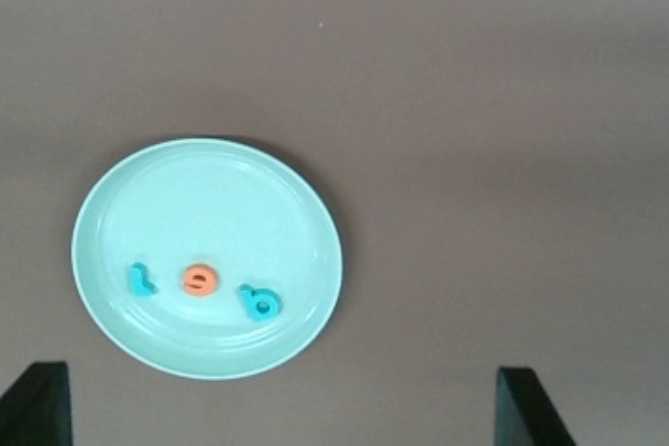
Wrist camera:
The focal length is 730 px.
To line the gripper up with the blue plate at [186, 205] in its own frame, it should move 9.8 centimetres to the left and 4.8 centimetres down.
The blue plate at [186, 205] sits 38.8 centimetres from the gripper's fingertips.
